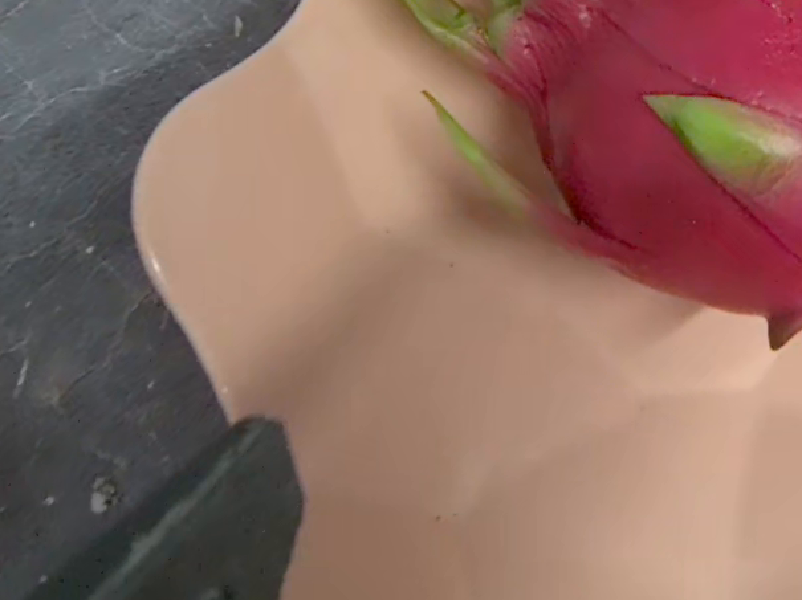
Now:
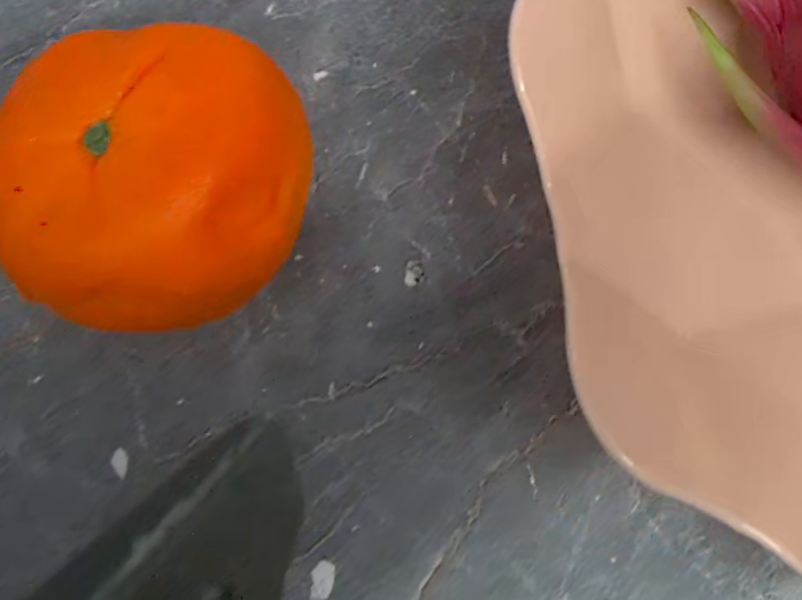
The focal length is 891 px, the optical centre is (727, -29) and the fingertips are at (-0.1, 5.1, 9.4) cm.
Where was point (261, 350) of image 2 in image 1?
out of view
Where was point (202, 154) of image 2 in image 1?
out of view
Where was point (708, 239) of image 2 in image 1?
[486, 371]
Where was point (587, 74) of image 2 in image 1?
[295, 203]
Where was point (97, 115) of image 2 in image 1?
out of view
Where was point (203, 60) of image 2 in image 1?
out of view
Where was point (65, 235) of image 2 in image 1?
out of view
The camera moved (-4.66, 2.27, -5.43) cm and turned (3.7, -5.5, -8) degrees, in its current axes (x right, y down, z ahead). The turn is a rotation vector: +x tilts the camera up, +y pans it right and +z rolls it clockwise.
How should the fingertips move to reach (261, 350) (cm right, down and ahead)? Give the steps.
Match in image 1: out of view, so can't triangulate
Depth ≈ 25.0 cm
Right of the camera ≈ -13.1 cm
Down from the camera ≈ 10.0 cm
From the fingertips = (right, down, depth) - fingertips = (-13.1, 10.0, 25.0) - (-0.1, 5.1, 9.4) = (-13.0, 4.9, 15.6) cm
Between the fingers? no
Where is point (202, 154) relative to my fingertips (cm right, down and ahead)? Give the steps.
Match in image 1: out of view, so can't triangulate
Depth ≈ 20.9 cm
Right of the camera ≈ -12.4 cm
Down from the camera ≈ 4.0 cm
From the fingertips = (right, down, depth) - fingertips = (-12.4, 4.0, 20.9) - (-0.1, 5.1, 9.4) = (-12.3, -1.1, 11.5) cm
Between the fingers? no
